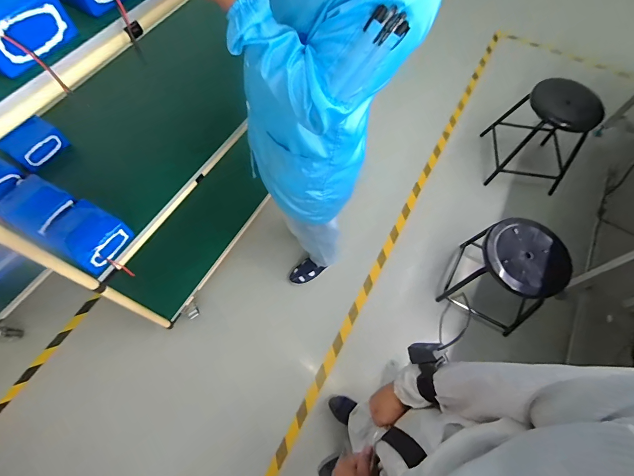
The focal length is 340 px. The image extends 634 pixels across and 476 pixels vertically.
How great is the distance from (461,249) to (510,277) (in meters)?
0.442

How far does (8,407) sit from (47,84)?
1391 mm

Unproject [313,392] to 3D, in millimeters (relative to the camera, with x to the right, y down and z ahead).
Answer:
(-14, 633, 1385)

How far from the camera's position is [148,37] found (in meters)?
0.881

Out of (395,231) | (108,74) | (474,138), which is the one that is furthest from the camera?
(474,138)

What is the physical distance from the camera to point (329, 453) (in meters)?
1.281

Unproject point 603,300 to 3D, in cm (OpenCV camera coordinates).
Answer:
(116.7, 25.2, 137.6)

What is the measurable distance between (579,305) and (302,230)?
1256 millimetres

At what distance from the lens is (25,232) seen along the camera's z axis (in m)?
0.871

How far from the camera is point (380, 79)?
0.543 meters

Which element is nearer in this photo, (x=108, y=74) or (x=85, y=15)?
(x=85, y=15)

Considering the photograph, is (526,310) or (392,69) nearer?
(392,69)

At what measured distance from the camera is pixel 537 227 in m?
1.230

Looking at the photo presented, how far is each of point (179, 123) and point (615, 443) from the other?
3.673 feet

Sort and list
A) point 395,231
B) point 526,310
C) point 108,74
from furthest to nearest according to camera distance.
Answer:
point 395,231, point 526,310, point 108,74

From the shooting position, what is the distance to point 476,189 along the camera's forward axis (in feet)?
5.619

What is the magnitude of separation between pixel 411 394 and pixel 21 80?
82.8 centimetres

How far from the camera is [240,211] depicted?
1.576m

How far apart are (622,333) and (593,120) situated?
876 millimetres

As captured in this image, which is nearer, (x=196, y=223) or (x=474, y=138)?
(x=196, y=223)

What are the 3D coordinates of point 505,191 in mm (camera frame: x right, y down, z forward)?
(941, -232, 1687)

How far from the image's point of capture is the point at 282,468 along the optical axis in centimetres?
126.3

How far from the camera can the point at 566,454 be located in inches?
10.43
